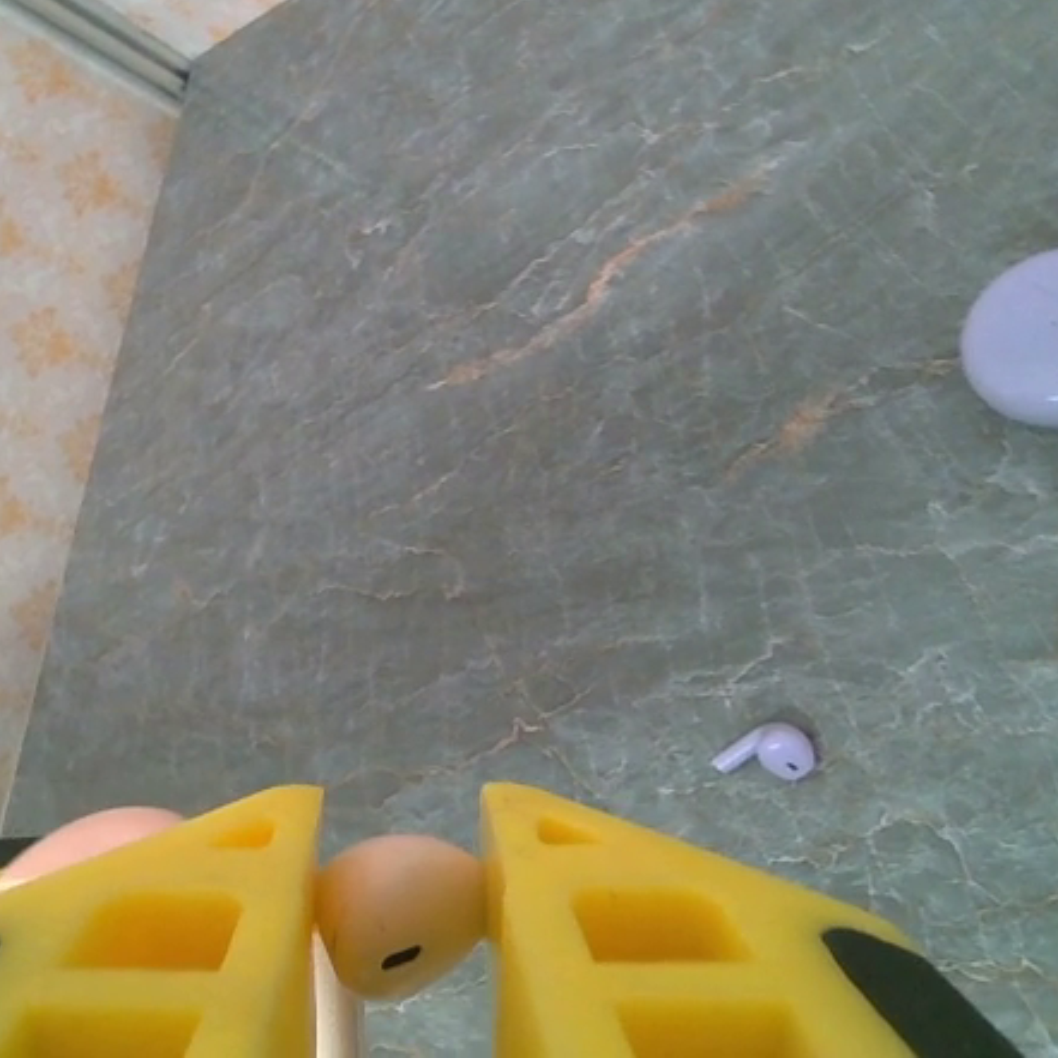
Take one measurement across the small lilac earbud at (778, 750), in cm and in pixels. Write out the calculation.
Real size ~ 2.5 cm
Opposite edges: (730, 743), (815, 756)
Size in the image = sqrt((815 - 730)**2 + (756 - 743)**2) = 86 px
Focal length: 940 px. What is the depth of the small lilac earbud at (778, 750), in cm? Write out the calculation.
Distance = focal length * real size / size in the image = 940 * 2.5 / 86 = 27.3 cm
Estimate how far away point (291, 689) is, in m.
0.468
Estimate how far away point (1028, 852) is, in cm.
23.8
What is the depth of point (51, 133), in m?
0.766
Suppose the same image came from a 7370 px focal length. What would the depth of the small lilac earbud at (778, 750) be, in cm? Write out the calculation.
Distance = focal length * real size / size in the image = 7370 * 2.5 / 86 = 214.2 cm
